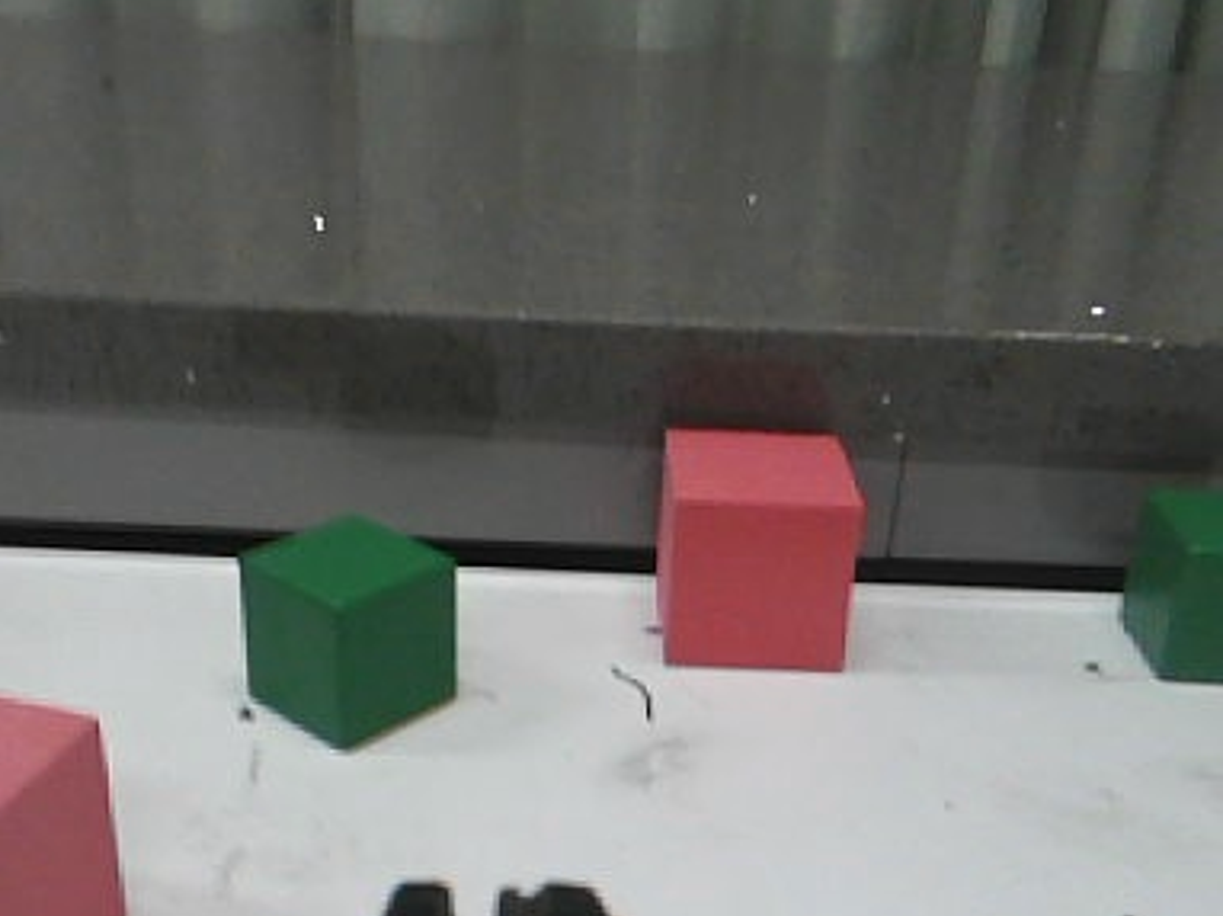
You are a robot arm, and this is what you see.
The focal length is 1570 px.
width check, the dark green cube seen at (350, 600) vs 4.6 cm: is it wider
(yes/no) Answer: Yes
